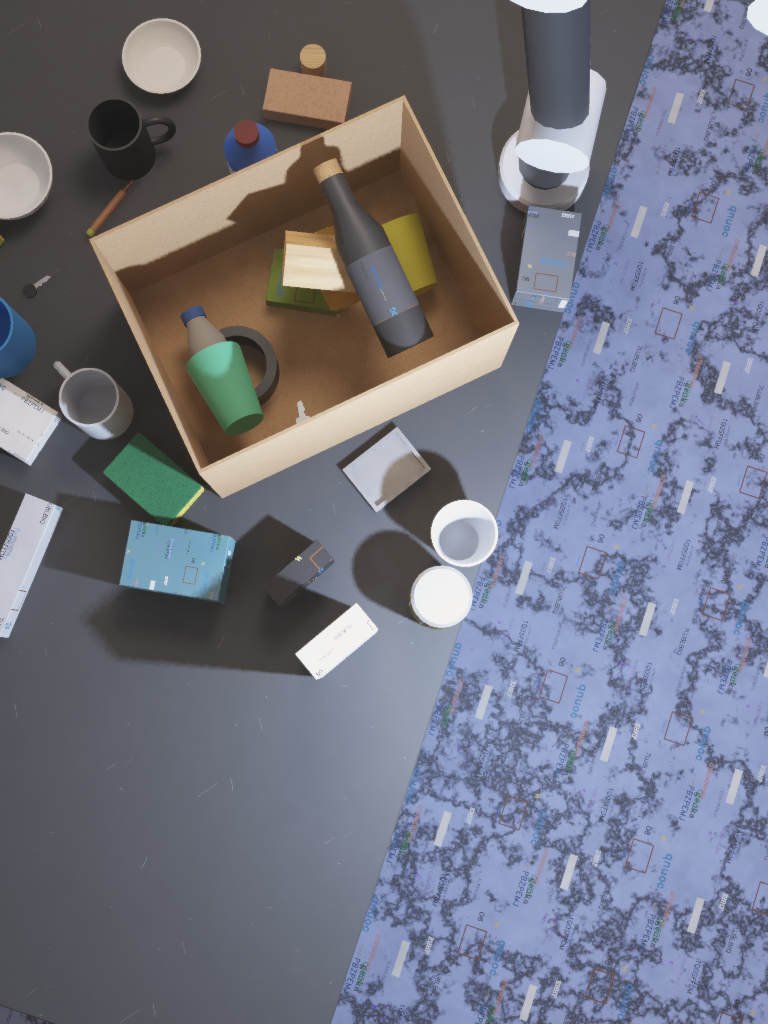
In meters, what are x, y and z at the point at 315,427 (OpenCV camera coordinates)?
(-0.080, -0.098, 1.488)

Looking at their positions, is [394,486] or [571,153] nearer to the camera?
[571,153]

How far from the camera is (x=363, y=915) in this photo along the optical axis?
5.229 ft

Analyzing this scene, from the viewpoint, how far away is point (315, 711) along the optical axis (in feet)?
5.32

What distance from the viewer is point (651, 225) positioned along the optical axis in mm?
2467

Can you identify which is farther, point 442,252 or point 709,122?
point 709,122

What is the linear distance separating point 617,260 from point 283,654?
3.963 ft

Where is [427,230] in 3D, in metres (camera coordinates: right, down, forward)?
(0.057, -0.371, 1.692)

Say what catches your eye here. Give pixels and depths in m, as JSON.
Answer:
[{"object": "mug", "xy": [94, 402], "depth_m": 1.661}, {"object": "cylinder", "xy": [313, 60], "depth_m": 1.683}]

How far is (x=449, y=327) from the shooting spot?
1.68 metres

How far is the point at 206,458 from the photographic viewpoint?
164.5 centimetres

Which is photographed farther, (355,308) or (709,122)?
(709,122)

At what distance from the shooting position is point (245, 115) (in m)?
1.71

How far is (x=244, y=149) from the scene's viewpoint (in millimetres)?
1565

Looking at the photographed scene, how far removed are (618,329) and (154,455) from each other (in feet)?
3.73

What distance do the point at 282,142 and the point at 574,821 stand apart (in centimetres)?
132.2

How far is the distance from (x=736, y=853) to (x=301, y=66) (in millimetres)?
1561

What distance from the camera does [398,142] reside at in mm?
1605
